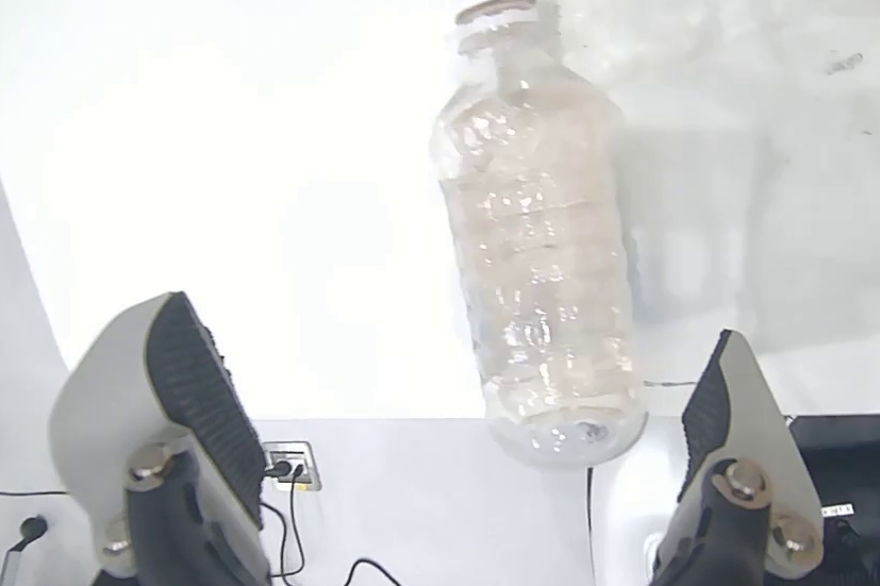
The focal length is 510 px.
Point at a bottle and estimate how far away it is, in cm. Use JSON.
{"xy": [536, 243], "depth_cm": 18.2}
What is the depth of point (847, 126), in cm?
18.9
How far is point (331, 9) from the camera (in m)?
0.22
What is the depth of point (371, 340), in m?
0.26
